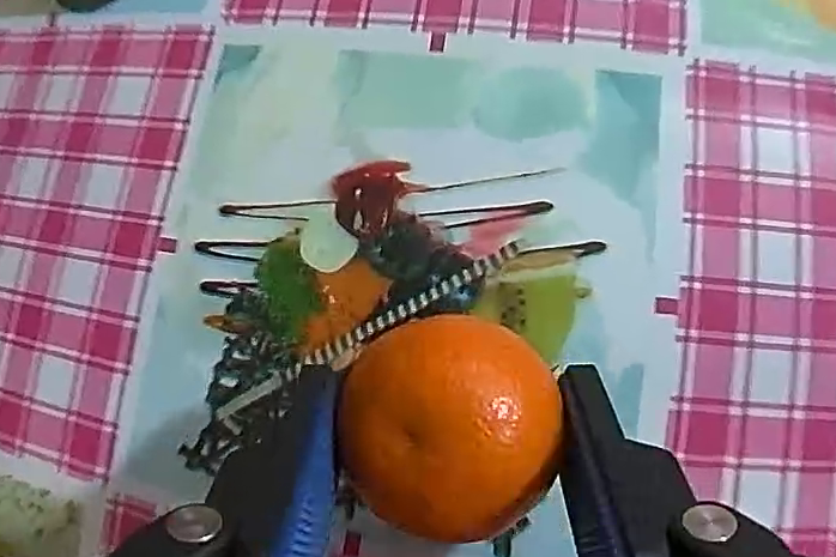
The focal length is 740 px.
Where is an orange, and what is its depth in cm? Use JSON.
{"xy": [447, 415], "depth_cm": 10.0}
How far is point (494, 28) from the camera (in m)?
0.179
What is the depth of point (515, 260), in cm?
15.9
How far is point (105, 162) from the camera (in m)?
0.182
